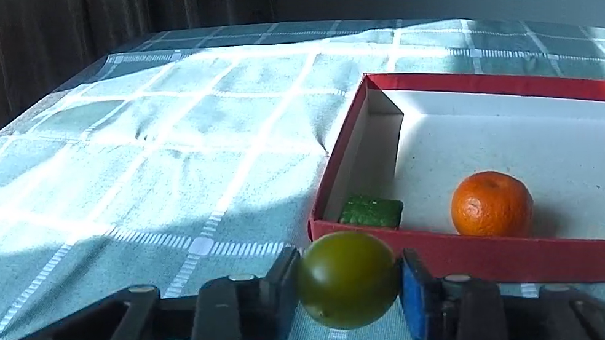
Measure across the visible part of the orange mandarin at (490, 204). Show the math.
Physical span ~ 4.3 cm
Endpoints: (450, 204), (532, 204)
Apparent span = 532 - 450 = 82 px
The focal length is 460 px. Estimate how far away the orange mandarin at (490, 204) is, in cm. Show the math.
Distance = focal length * physical span / apparent span = 460 * 4.3 / 82 = 24.1 cm
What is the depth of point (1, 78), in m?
0.642
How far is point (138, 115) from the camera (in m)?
0.406
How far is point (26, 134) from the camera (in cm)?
38.8
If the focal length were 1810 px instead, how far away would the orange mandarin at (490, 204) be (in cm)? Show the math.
Distance = focal length * physical span / apparent span = 1810 * 4.3 / 82 = 94.9 cm
